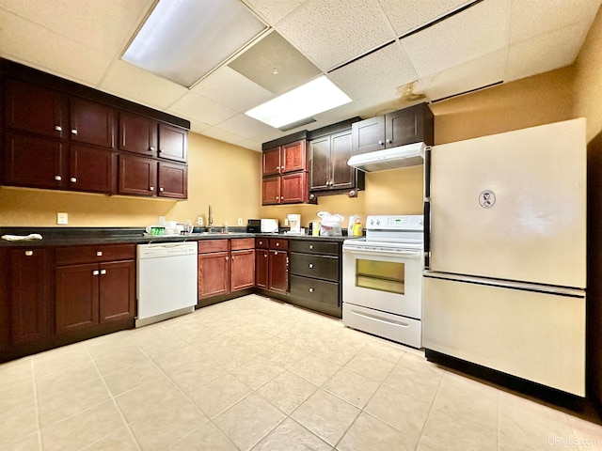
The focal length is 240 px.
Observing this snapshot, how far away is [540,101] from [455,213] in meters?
1.48

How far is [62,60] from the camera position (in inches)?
83.3

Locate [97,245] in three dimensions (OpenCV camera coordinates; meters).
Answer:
(-1.99, 0.20, 2.36)

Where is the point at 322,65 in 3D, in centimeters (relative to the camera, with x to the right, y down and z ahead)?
(19, -143, 216)

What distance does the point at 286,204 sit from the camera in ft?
12.7

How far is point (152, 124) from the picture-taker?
302cm

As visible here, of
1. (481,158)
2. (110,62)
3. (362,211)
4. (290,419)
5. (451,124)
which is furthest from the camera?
(362,211)

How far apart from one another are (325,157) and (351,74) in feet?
4.10

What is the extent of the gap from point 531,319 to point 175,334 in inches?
117

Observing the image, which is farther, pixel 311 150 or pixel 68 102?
pixel 311 150

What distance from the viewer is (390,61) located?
2082mm

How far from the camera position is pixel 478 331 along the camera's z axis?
1796 millimetres

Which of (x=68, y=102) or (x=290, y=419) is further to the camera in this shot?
(x=68, y=102)

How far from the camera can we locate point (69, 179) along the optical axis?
8.10 ft

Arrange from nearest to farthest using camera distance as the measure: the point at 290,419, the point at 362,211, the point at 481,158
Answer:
the point at 290,419 → the point at 481,158 → the point at 362,211

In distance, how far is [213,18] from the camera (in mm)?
1717

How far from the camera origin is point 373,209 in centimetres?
321

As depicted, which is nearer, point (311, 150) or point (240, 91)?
point (240, 91)

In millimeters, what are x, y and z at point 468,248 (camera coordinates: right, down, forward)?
(1284, 176, 1852)

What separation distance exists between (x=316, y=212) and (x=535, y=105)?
8.89 ft

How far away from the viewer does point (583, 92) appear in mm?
1881

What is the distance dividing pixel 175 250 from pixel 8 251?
4.19 feet

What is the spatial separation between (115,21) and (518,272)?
332cm
